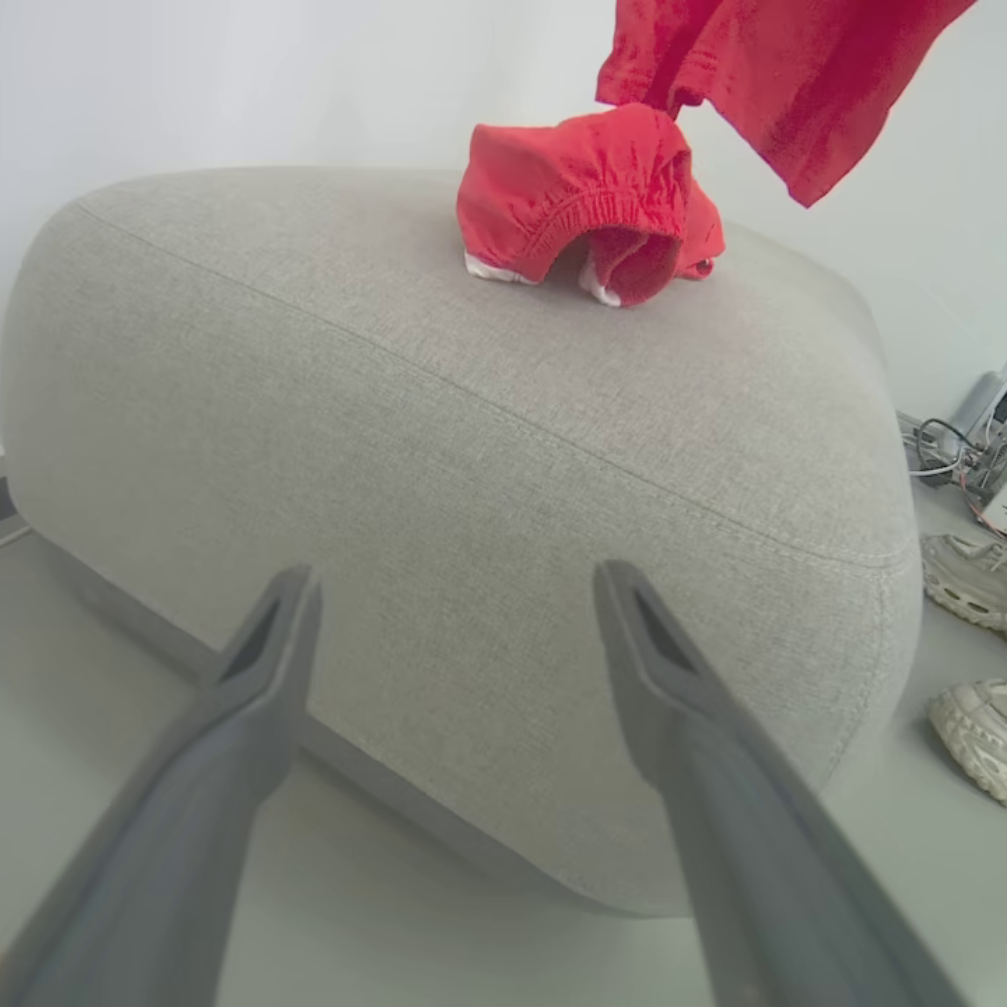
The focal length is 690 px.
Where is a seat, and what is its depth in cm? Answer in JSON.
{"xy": [441, 421], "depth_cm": 31.9}
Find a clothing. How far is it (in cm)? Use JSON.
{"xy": [588, 197], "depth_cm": 32.4}
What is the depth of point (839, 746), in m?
0.303
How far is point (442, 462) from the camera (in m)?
0.317
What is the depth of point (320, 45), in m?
0.684
